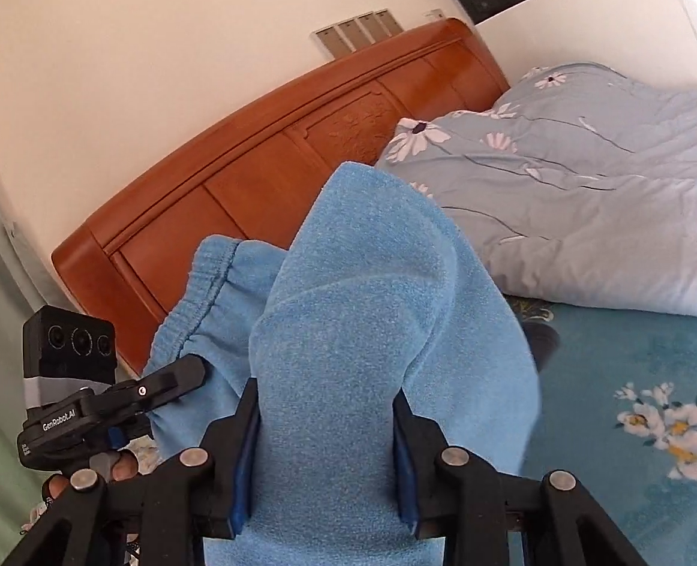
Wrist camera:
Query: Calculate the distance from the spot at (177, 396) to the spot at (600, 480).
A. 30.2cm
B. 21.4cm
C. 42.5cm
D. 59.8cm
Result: C
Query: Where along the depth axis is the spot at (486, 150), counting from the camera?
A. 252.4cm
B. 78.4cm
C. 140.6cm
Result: B
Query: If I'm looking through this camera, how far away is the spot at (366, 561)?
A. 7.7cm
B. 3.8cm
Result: A
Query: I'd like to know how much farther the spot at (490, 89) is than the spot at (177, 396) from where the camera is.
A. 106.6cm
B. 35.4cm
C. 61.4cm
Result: A
